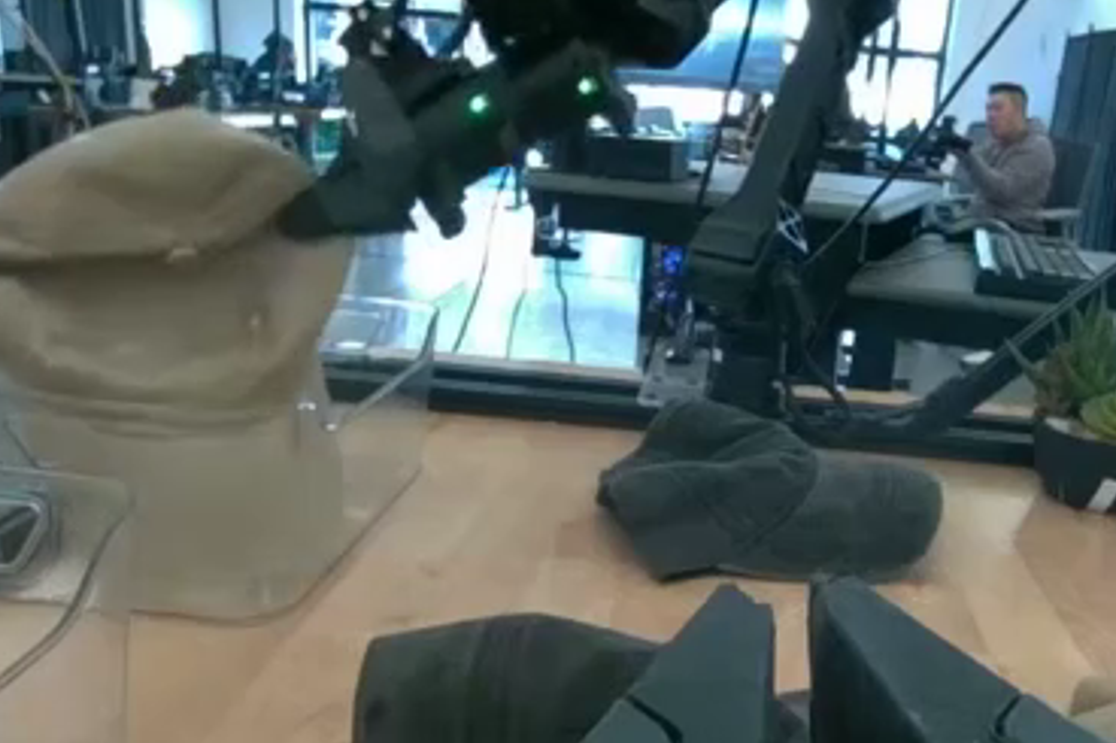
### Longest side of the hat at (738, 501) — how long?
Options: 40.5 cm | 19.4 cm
19.4 cm

